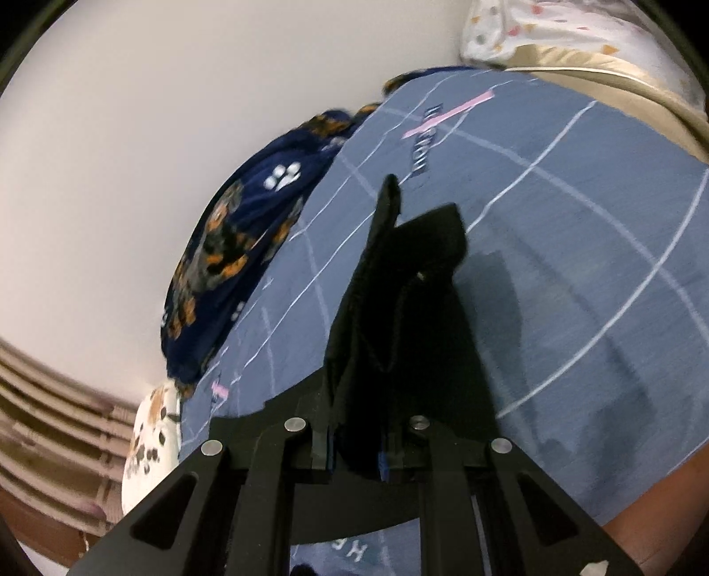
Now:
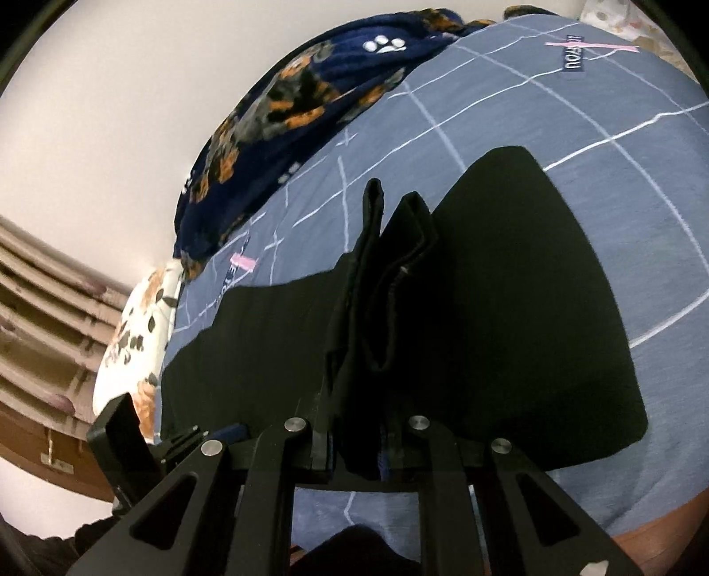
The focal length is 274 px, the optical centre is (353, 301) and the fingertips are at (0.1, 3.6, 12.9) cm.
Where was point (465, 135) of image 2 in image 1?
[332, 288]
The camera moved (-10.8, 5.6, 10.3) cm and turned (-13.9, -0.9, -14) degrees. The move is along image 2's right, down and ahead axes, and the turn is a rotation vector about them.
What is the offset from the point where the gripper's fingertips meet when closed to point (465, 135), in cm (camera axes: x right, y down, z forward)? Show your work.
In image 1: (332, 288)
Lens distortion: too large to triangulate
Depth by eye ≈ 19.9 cm
Right of the camera ≈ 10.2 cm
Down from the camera ≈ -15.0 cm
Offset = (right, down, depth) - fingertips = (10.2, -15.0, 19.9) - (0.1, 3.6, 12.9) = (10.1, -18.6, 7.0) cm
Would closing now pinch that exact spot? no
